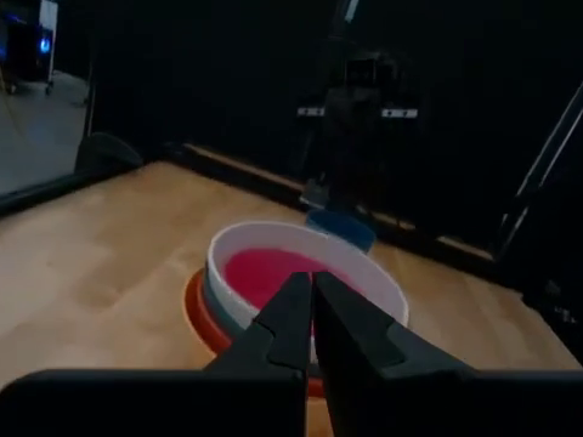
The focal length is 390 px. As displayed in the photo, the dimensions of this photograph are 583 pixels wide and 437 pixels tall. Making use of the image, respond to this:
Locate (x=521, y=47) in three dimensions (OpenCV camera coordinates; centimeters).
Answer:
(49.9, -37.1, 87.5)

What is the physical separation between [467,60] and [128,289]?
0.876m

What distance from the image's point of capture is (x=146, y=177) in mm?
556

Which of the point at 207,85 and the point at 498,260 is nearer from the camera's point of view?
the point at 498,260

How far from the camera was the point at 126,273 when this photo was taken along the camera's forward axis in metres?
0.352

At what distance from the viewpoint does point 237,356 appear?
61mm

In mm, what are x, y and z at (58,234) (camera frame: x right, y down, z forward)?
(-227, 16, 371)

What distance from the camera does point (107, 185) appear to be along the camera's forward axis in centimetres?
49.7

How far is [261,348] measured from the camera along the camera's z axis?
64mm

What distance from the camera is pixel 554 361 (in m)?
0.472

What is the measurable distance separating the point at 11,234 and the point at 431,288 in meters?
0.493

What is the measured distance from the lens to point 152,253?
15.58 inches

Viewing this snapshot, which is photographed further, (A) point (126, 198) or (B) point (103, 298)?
(A) point (126, 198)

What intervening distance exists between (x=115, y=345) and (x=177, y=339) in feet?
0.150

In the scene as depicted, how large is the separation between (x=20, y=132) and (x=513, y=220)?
2574 millimetres

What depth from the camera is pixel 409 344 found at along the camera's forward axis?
6.6 centimetres

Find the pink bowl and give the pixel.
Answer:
(272,270)

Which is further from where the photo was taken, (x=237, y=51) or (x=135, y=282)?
(x=237, y=51)
